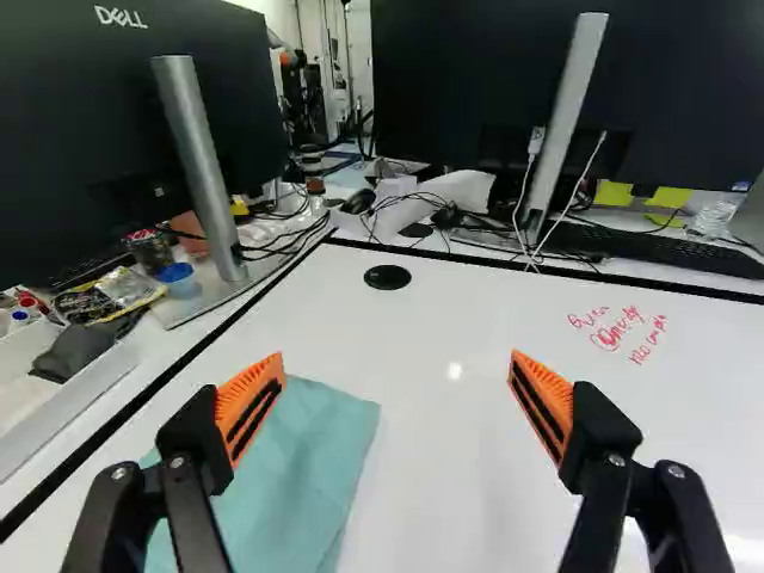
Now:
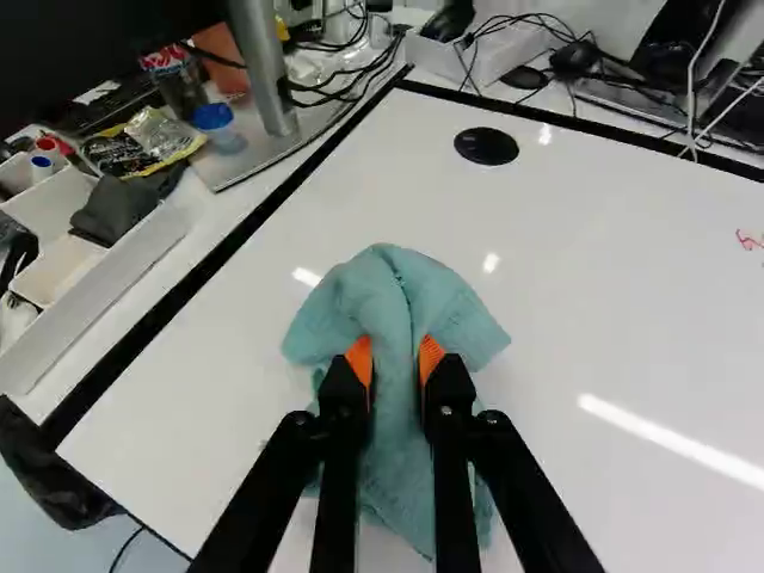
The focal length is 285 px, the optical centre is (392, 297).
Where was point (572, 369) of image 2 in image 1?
[448, 435]
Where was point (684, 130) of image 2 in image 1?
[523, 253]
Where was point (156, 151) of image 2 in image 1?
[121, 300]
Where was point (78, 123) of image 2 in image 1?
[52, 282]
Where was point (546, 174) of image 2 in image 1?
[430, 293]
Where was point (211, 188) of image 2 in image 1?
[165, 326]
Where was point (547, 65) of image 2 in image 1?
[430, 221]
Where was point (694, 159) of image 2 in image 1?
[536, 271]
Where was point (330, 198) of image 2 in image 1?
[263, 325]
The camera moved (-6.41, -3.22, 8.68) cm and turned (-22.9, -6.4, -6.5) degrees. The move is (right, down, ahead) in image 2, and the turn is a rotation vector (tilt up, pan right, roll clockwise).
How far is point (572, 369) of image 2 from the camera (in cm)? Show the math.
In image 1: (448, 435)
Lens distortion: small
Corrected for the turn = (448, 435) rotated by (22.9, 6.4, 6.5) degrees = (466, 320)
Shift in x = 466 − 572 = -106 px
Pixels from centre = 466 − 392 = 74 px
Depth = (focal length × move right − pixels from centre × move ahead) / shift = (285 × (-6.41) − 74 × 8.68) / (-106) = (-1826.85 − 642.32) / (-106) = -2469.17 / (-106) = 23.3 cm
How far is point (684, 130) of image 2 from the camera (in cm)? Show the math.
In image 1: (523, 253)
Lens distortion: too large to triangulate
Depth by eye ≈ 40.3 cm
